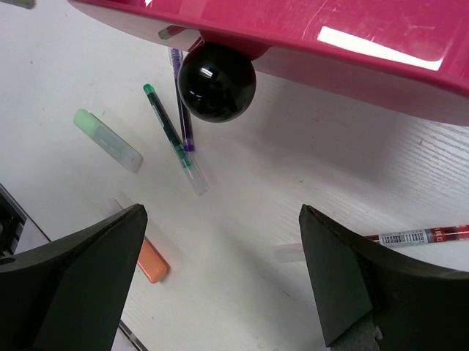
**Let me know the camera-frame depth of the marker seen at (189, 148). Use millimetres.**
It's about 292 millimetres away.

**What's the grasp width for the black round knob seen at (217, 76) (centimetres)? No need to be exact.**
It's about 3 centimetres across.

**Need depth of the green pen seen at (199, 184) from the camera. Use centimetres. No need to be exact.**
I'd estimate 29 centimetres.

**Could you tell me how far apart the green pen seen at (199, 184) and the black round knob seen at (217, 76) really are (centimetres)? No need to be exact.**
Close to 19 centimetres.

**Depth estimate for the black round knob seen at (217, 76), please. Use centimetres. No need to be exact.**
10 centimetres.

